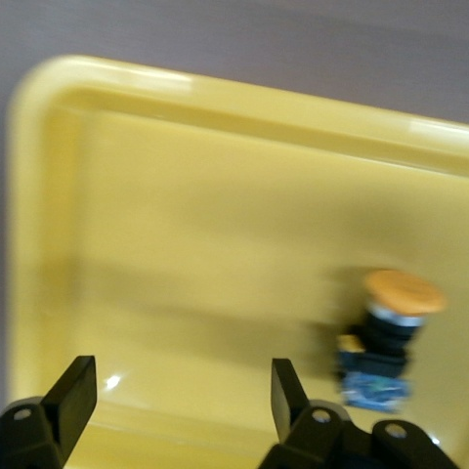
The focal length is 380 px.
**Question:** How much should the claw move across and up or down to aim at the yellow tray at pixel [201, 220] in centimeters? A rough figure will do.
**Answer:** 1 cm right, 6 cm up

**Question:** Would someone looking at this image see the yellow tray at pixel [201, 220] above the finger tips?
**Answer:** yes

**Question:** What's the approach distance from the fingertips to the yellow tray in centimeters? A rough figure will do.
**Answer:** 6 cm

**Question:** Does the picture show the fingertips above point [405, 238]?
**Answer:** no

